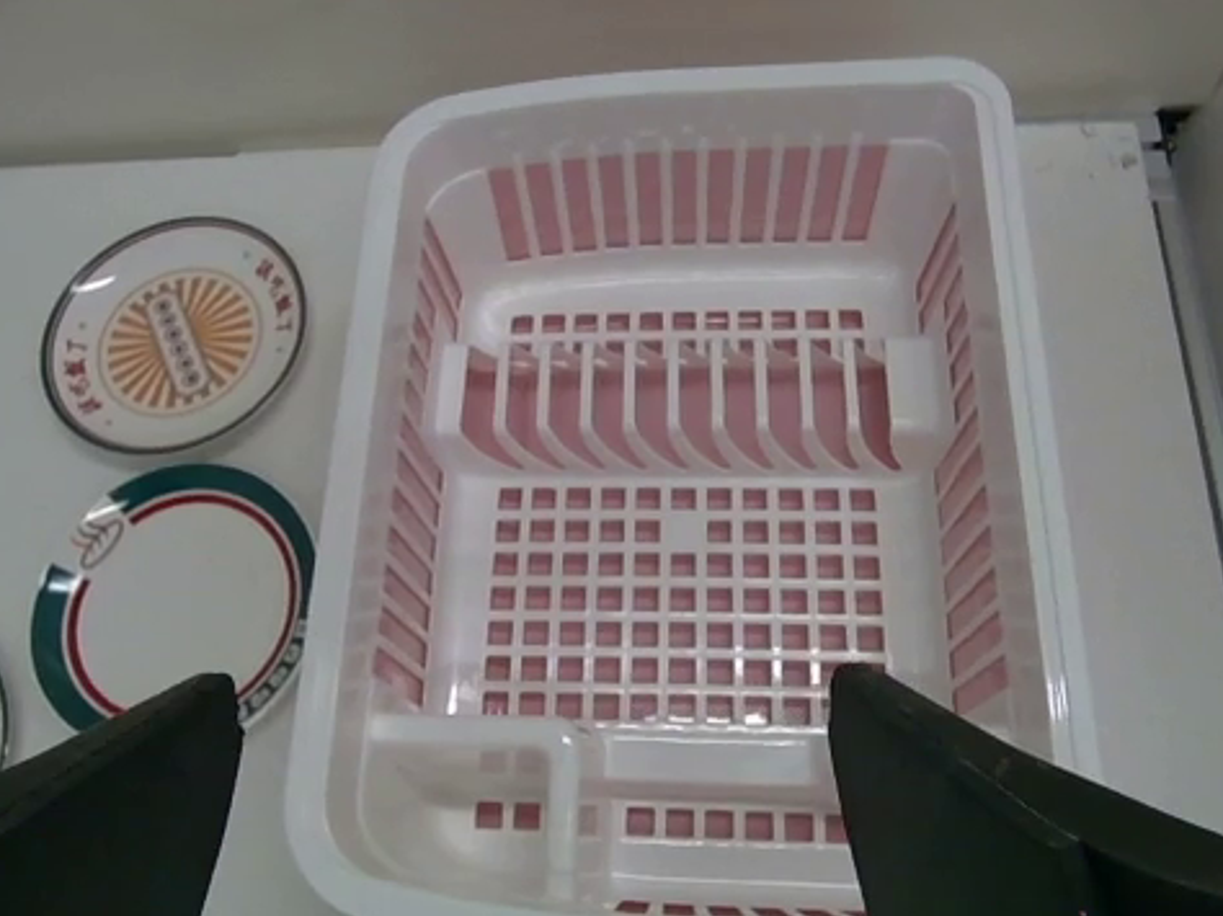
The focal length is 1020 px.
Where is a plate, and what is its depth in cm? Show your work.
Position in the image: (176, 336)
Endpoints: (50, 398), (299, 273)
Apparent size = sqrt((299 - 50)^2 + (398 - 273)^2) = 279 px
Physical size ≈ 17.8 cm
Distance from the camera = focal length * physical size / apparent size = 1020 * 17.8 / 279 = 65.1 cm
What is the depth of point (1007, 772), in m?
0.10
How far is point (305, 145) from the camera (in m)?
0.72
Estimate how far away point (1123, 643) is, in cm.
54.7
